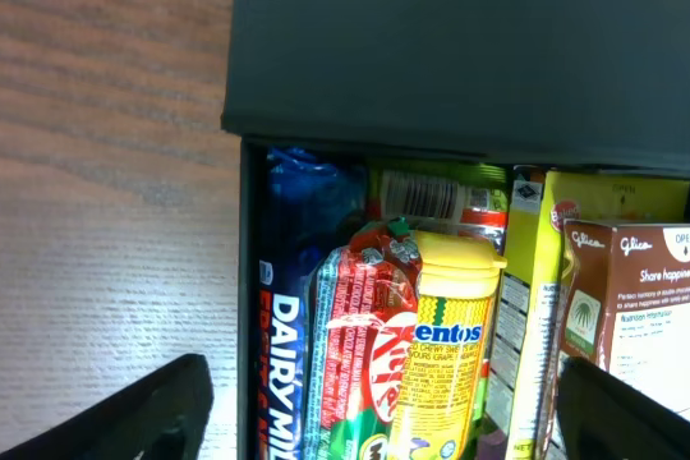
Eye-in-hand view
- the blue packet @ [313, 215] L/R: Left.
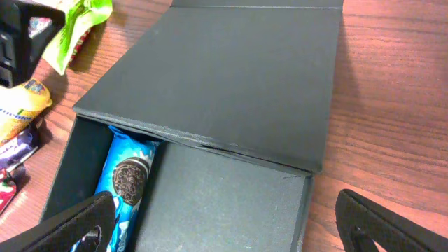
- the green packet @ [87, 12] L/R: Left.
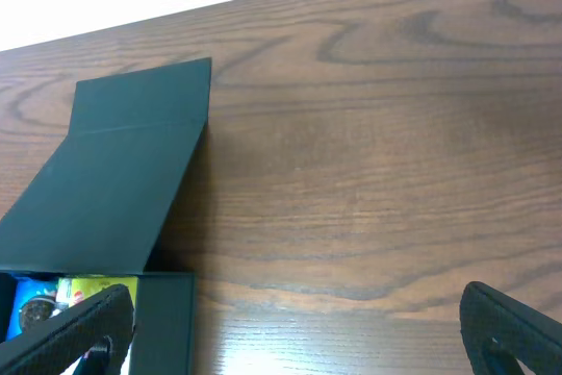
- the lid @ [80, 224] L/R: Left.
